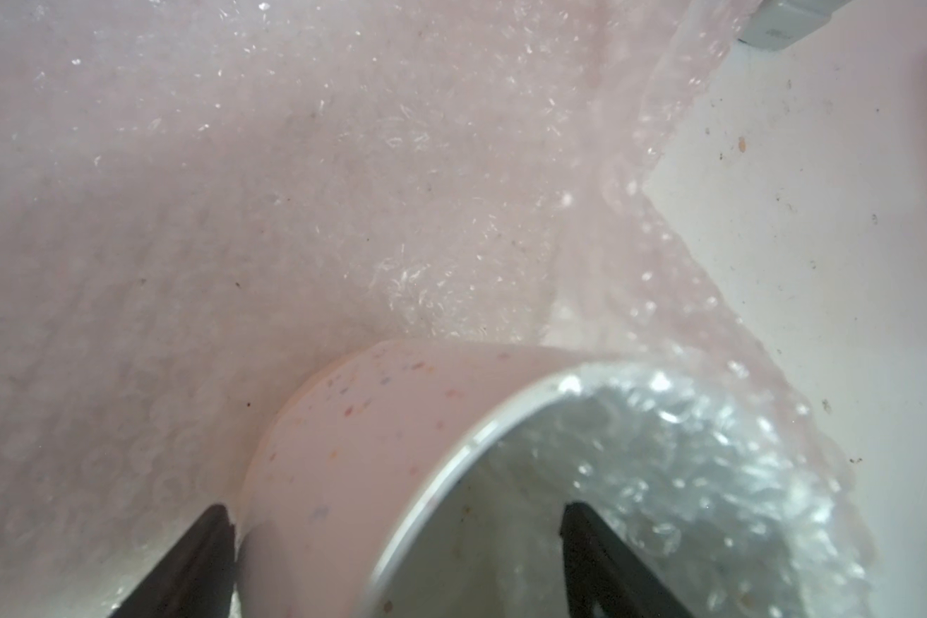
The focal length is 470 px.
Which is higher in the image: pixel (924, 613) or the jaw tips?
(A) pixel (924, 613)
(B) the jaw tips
B
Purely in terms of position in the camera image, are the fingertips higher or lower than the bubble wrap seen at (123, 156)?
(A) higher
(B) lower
B
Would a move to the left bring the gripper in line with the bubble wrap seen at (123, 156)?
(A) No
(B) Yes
B
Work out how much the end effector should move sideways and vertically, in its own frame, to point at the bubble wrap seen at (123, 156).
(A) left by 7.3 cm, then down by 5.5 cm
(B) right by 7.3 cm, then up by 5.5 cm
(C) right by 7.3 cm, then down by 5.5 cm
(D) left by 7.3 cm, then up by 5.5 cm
D
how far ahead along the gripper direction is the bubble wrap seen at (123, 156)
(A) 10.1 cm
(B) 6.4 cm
B
